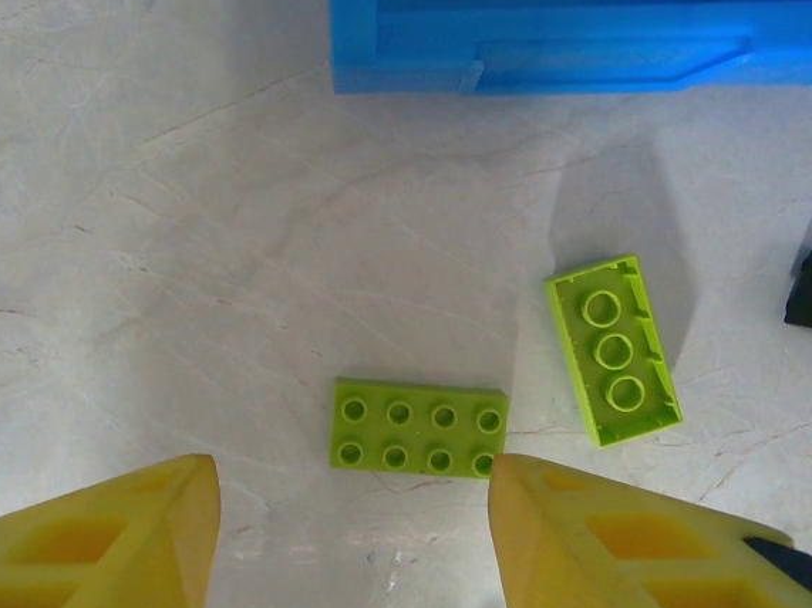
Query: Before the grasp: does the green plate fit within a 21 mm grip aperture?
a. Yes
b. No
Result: b. No
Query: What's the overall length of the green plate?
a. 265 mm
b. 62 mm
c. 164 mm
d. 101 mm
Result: b. 62 mm
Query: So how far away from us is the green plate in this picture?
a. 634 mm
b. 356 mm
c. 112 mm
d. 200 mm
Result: d. 200 mm
